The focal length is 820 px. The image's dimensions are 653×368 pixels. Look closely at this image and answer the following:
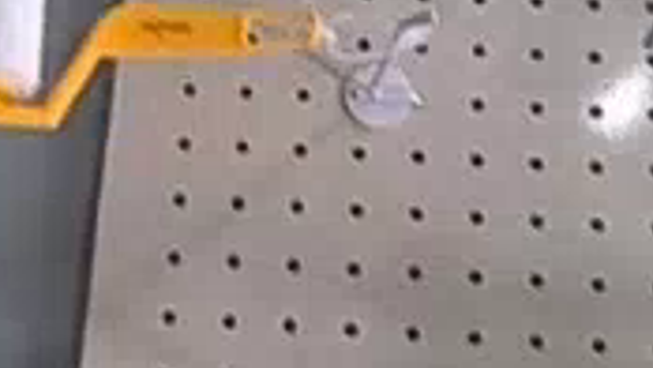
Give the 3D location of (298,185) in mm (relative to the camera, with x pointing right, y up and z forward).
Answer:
(-15, -1, 403)

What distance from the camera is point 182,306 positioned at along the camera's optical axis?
383 millimetres

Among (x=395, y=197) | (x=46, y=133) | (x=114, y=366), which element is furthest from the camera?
(x=46, y=133)

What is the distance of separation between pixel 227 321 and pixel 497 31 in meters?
0.20

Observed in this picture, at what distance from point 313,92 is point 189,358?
0.15 meters

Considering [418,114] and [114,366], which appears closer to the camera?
[114,366]

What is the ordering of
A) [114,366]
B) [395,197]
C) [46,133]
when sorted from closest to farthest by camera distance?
[114,366], [395,197], [46,133]

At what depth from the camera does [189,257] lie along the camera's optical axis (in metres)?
0.39

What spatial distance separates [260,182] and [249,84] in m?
0.05

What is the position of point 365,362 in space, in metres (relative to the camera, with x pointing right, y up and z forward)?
(0.017, -0.084, 0.382)

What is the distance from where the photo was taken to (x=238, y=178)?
0.40 meters

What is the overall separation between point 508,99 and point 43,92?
0.807 feet

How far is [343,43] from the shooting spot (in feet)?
1.39

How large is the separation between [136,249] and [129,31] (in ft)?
0.36

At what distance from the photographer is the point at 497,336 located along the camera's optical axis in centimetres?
38.9

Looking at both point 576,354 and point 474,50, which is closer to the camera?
point 576,354

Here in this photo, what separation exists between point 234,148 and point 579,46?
0.597 ft

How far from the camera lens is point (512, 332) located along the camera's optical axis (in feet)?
1.28

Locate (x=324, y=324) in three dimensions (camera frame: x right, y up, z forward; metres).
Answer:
(-0.002, -0.067, 0.385)

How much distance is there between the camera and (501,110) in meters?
0.42

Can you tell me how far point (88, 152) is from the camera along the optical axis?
1.411 ft

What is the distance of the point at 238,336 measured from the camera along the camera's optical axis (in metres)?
0.38

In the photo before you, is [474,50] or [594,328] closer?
[594,328]
